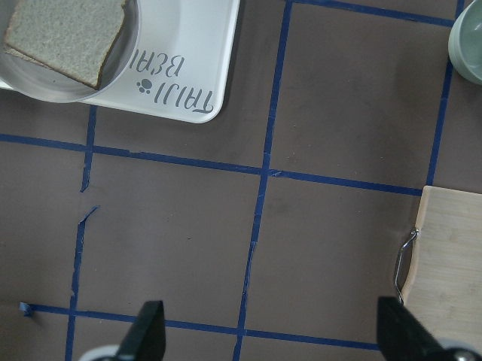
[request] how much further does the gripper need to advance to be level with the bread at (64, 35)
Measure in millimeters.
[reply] 289
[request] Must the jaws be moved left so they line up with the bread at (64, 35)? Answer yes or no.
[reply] yes
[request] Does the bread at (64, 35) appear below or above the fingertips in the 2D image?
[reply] above
